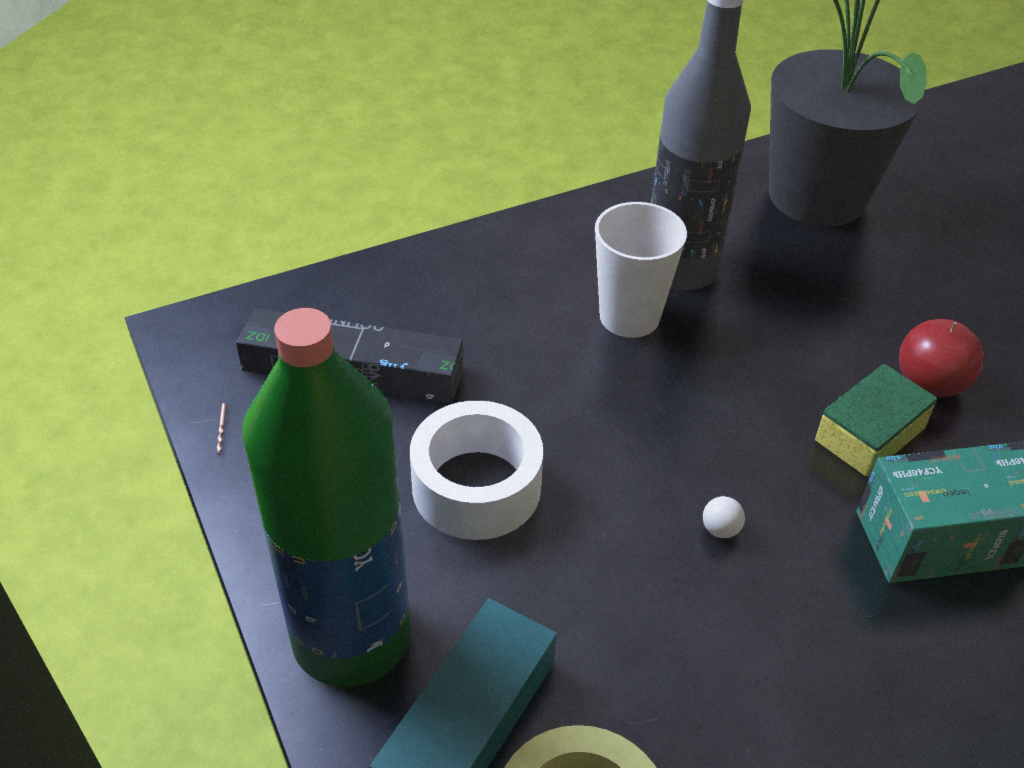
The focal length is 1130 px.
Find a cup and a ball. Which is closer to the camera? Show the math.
Cup: at (632, 277), depth ≈ 99.3 cm
Ball: at (723, 517), depth ≈ 87.8 cm
Comparison: 87.8 < 99.3
Closer: ball
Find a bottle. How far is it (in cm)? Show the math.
Pixel: (330, 506)
Edges: (260, 512), (397, 481)
Apparent size = √((397 - 260)² + (512 - 481)²) = 140 px
Real size ≈ 8.3 cm
Depth = focal length × real size / apparent size = 1130 × 8.3 / 140 = 67.0 cm
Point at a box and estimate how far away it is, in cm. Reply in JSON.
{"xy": [371, 354], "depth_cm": 98.3}
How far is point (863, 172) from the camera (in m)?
1.118
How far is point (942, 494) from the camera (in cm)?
84.6
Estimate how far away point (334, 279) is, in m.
1.106
